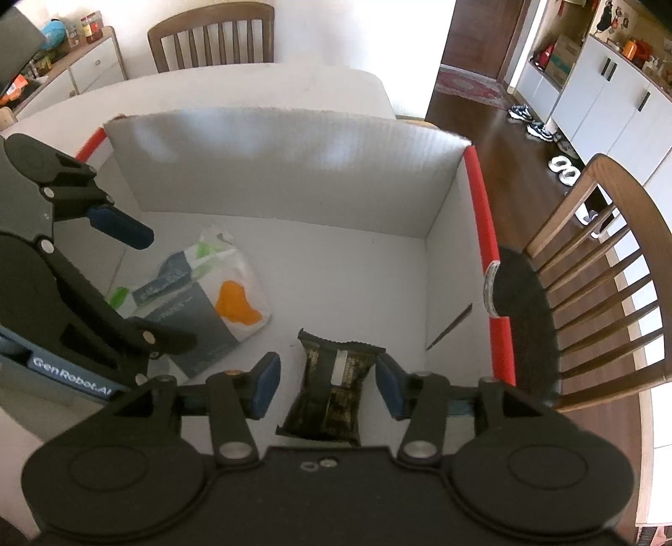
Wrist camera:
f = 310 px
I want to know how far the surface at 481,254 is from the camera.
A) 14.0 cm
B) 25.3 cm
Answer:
A)
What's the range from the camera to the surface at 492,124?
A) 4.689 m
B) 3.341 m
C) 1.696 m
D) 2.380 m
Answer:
C)
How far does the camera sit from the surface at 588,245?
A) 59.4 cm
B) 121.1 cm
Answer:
B)
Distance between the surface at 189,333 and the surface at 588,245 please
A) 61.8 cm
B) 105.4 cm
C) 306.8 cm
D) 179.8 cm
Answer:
D)
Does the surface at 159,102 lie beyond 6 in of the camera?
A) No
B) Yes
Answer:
B)
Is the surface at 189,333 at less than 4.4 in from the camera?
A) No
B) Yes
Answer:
A)
